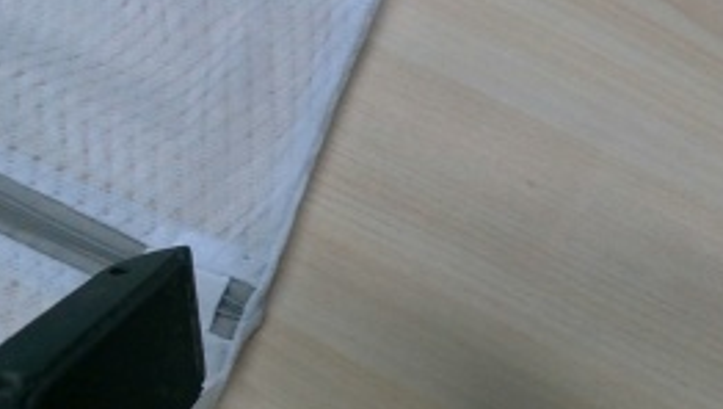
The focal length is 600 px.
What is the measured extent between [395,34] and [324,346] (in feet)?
0.33

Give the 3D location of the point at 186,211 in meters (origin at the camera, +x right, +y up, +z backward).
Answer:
(-0.052, -0.002, -0.187)

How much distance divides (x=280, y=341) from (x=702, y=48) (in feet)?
0.52

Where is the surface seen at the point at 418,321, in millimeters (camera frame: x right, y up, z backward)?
(17, -34, -171)

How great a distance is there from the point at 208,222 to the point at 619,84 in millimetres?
133

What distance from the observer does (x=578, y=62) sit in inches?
7.29

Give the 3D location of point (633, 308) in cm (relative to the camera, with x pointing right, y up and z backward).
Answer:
(7.9, -3.0, -16.5)

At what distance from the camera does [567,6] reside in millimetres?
190

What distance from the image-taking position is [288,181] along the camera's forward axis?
185 mm

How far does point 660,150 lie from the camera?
0.575 feet

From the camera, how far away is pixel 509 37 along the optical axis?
190 millimetres

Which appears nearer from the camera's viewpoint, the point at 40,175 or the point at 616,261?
the point at 616,261

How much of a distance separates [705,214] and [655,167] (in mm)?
20

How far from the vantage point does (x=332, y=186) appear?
7.25 inches

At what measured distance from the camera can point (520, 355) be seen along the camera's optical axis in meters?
0.17

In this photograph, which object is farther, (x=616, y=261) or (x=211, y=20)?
(x=211, y=20)

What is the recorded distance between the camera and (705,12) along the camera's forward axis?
0.18 m

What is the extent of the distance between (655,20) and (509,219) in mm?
82

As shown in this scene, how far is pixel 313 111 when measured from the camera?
189 mm

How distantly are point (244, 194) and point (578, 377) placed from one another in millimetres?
111
